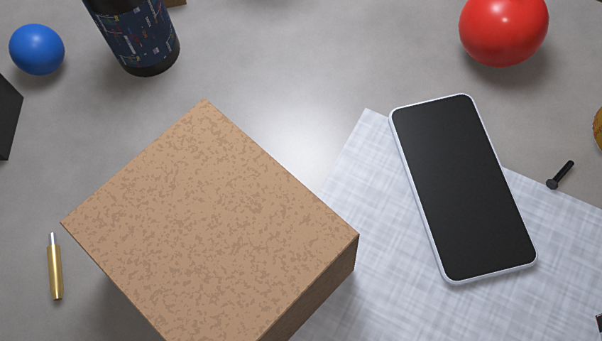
what depth is the plug located at x=55, y=268 at
=> around 40.4 cm
what depth is the ball located at x=36, y=49 at
=> around 44.8 cm
what depth is the bolt located at x=559, y=175 at
=> around 41.6 cm
